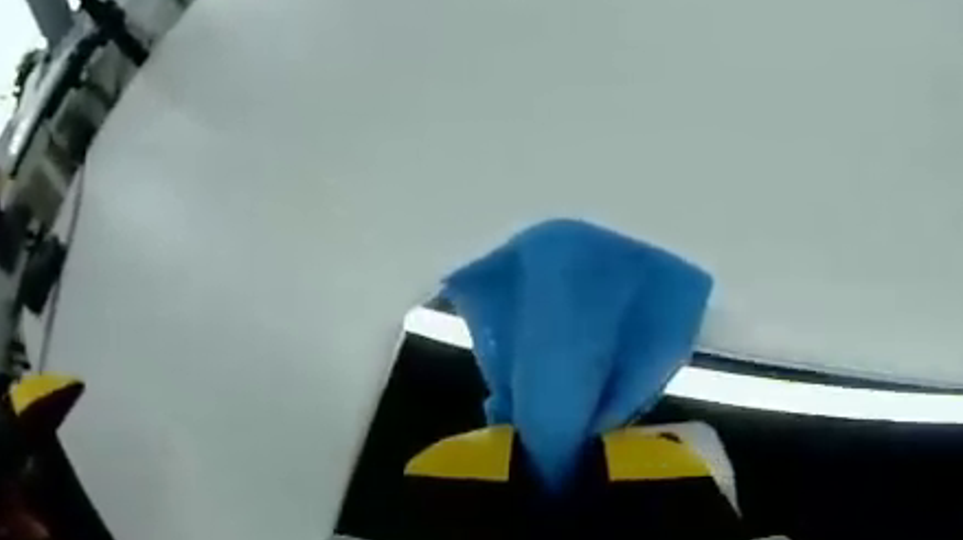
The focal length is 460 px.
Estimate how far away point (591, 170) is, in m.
0.178
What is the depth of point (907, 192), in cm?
13.7
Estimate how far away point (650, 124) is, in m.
0.181
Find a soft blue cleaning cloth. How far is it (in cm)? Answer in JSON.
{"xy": [584, 317], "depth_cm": 10.7}
